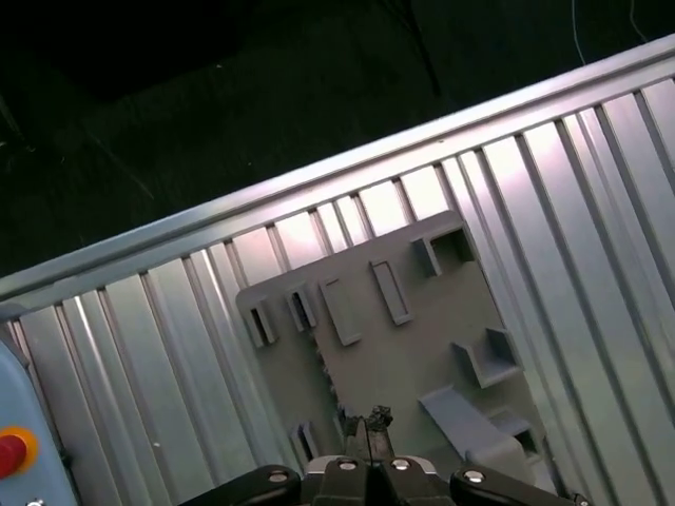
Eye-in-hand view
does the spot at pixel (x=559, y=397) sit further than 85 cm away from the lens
No
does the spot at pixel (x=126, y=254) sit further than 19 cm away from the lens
Yes
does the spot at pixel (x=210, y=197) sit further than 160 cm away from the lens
No
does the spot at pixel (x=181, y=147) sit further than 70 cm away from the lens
Yes
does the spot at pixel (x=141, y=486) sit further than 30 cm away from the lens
Yes
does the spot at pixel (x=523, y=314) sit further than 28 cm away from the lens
Yes
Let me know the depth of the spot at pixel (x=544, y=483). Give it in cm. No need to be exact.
The spot at pixel (x=544, y=483) sits about 36 cm away.
